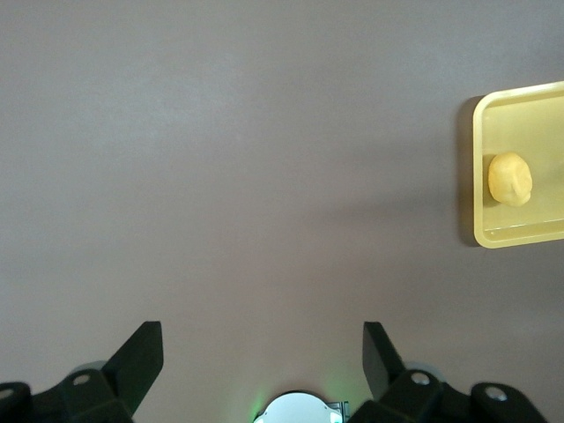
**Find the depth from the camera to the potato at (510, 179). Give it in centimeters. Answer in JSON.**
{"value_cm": 54.7}

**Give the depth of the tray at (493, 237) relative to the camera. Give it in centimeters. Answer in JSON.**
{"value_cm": 59.9}

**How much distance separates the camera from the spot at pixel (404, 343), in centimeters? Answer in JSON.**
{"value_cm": 66.4}

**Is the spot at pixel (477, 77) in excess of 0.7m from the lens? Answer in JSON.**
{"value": false}

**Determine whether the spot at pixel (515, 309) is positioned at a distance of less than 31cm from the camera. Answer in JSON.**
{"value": false}

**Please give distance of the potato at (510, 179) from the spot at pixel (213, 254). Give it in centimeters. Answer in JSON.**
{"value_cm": 51.8}

